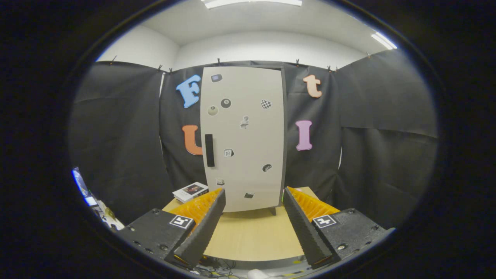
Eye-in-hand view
Q: Could a parallel gripper set to 6 inches close around the tall pale shoe cabinet?
a) No
b) Yes
A: a) No
Q: what depth is the tall pale shoe cabinet at
a) 32.9 inches
b) 52.0 inches
c) 13.2 inches
d) 20.8 inches
A: d) 20.8 inches
Q: Compute the norm of the vector from the tall pale shoe cabinet at (x=244, y=139) to the small white box at (x=190, y=191).
a) 45.3 inches
b) 24.3 inches
A: b) 24.3 inches
Q: quick check: the dark vertical handle or the small white box closer to cam?
a) the small white box
b) the dark vertical handle
A: b) the dark vertical handle
